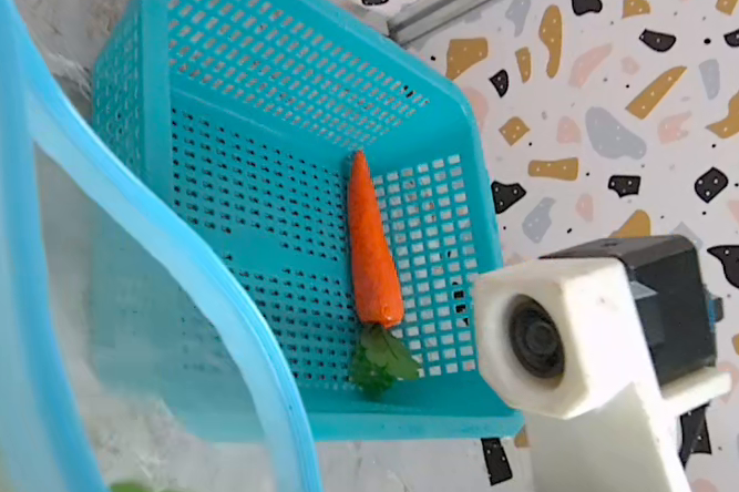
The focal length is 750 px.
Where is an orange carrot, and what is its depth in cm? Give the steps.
Location: (377, 293)
Opposite edges: (354, 154), (383, 327)
Span in the image = sqrt((383 - 354)^2 + (327 - 154)^2) = 175 px
Real span: about 14.3 cm
Distance = focal length * real span / span in the image = 750 * 14.3 / 175 = 61.3 cm
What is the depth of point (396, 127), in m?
0.640
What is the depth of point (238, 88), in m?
0.534
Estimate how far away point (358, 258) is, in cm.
61.2
